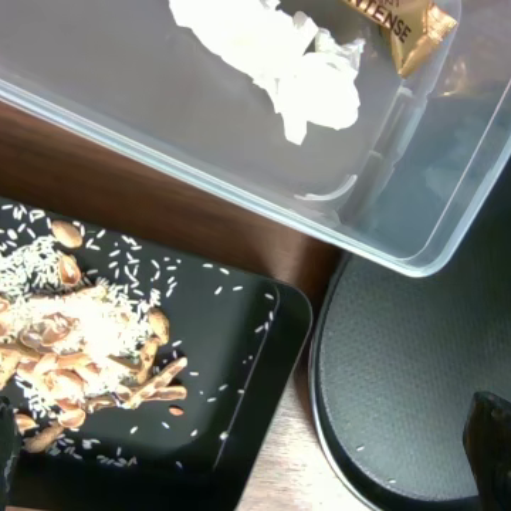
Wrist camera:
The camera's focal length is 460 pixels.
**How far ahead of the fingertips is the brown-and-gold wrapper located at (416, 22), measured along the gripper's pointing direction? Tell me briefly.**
It's 9.6 inches.

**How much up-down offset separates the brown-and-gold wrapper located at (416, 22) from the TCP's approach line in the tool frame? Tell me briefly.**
3.1 inches up.

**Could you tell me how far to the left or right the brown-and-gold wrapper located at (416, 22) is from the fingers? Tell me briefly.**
Something like 4.1 inches to the right.

